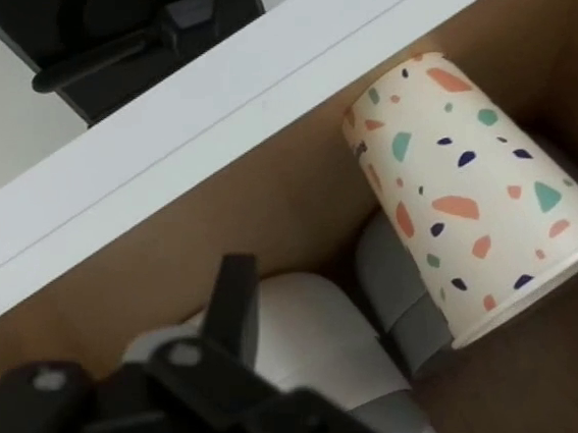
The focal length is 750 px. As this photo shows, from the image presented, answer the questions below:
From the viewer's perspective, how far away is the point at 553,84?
46.0 cm

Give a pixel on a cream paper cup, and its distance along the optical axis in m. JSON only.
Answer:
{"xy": [475, 186], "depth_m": 0.294}

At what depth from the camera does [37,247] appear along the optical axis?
0.32 m

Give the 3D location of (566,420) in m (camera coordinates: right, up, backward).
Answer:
(0.211, -0.155, -0.564)

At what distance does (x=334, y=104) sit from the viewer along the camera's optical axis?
1.056 ft

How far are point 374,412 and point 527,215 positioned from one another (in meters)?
0.18

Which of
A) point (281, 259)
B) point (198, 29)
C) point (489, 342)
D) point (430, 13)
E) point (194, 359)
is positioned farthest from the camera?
point (489, 342)

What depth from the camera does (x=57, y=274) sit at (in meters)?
0.32

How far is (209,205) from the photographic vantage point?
340 millimetres

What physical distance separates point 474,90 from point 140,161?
147 mm

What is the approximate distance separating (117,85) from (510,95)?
0.30 metres

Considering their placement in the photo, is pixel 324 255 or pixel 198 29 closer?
pixel 324 255

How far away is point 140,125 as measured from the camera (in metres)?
0.32

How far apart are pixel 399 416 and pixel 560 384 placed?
7.88 inches

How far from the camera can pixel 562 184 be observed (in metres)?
0.29

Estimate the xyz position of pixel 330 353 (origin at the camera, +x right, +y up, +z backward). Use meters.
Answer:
(0.025, -0.080, -0.442)

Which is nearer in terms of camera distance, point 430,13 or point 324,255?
point 430,13

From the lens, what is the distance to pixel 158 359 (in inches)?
4.52
